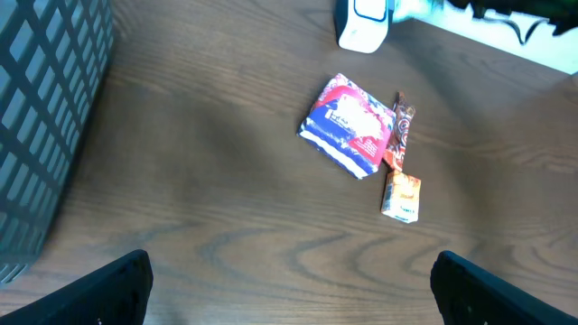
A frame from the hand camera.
Is it point x=526, y=190 or point x=283, y=234 that's farther from the camera?
Answer: point x=526, y=190
For this image, determine the depth of point x=553, y=136. Give it in cm.
Answer: roughly 75.6 centimetres
Give me the range from the camera to point x=296, y=231. Give it in cm.
Answer: roughly 42.1 centimetres
What's the depth of point x=45, y=228 in this frame? Give it in cm.
Answer: roughly 30.4 centimetres
Give me the range from the camera to point x=163, y=24. Give it in cm.
Answer: roughly 45.7 centimetres
How far away from the viewer does point x=299, y=109 sit? Give it in cm.
Answer: roughly 49.3 centimetres
